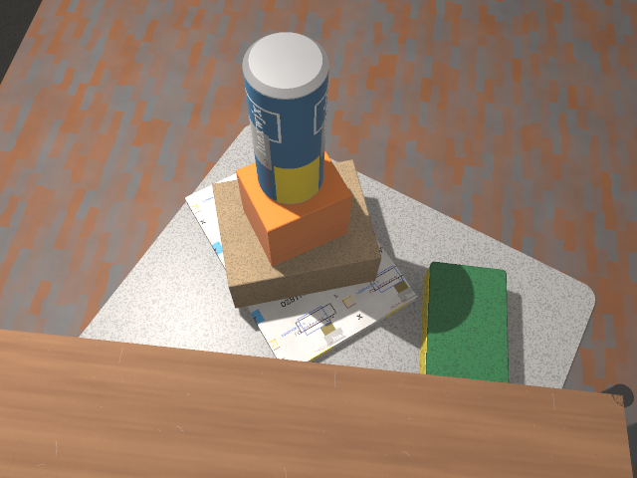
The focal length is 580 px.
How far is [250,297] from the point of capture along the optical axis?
0.54m

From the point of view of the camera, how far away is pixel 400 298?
1.845 feet

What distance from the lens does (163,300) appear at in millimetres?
568

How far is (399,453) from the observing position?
0.736 ft

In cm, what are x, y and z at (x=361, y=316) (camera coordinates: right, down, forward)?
(4.1, 7.3, 55.4)

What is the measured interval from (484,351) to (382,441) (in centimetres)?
31.0

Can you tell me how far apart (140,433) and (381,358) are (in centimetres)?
34.7

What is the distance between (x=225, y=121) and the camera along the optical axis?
0.67m

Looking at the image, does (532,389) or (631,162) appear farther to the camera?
(631,162)

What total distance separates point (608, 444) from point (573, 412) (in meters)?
0.02

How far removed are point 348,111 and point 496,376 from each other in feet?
1.11

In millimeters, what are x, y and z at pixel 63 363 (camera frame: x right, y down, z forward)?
(-104, 51, 237)

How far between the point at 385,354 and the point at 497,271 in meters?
0.13

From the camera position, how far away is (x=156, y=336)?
21.74 inches

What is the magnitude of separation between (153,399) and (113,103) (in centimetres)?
52.4

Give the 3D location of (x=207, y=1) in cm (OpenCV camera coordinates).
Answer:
(-14.2, -30.5, 75.0)

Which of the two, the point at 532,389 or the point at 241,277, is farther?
the point at 241,277

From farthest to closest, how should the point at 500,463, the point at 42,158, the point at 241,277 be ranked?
the point at 42,158, the point at 241,277, the point at 500,463

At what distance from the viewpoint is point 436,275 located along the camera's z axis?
1.778ft

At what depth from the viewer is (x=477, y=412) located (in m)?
0.23

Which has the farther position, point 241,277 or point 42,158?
point 42,158

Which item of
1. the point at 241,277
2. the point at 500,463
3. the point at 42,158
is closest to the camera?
the point at 500,463

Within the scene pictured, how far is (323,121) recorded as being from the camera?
1.287ft
